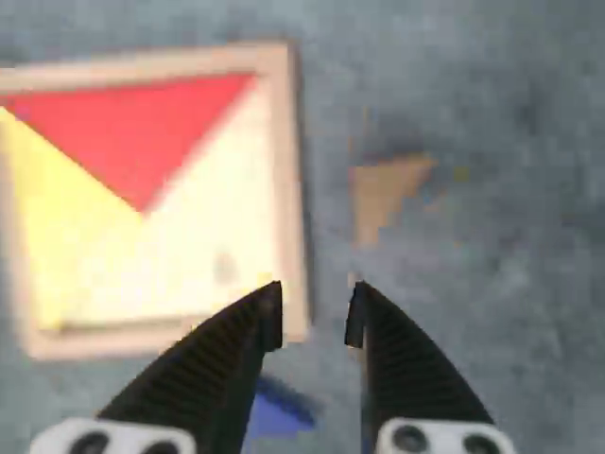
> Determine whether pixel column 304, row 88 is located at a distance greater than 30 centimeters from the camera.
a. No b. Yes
a
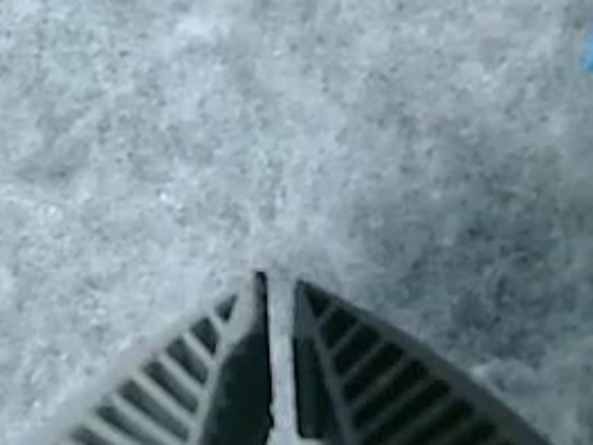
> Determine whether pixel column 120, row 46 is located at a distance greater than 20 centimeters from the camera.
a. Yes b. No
b
